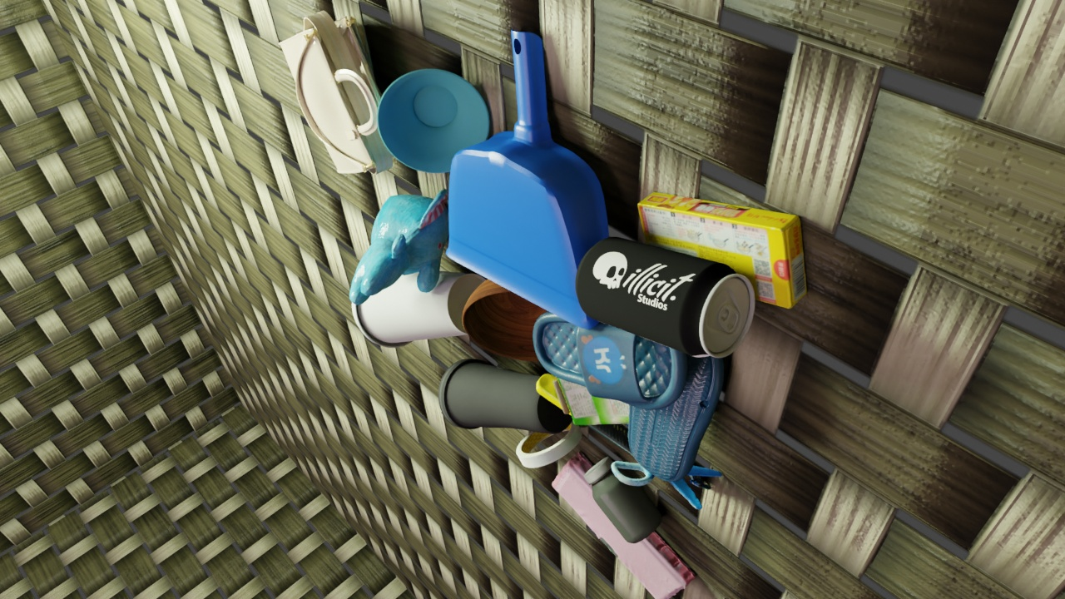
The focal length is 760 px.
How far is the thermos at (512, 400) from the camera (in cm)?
108.3
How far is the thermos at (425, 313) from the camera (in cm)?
109.9
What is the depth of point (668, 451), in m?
0.900
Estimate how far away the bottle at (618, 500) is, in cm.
101.5
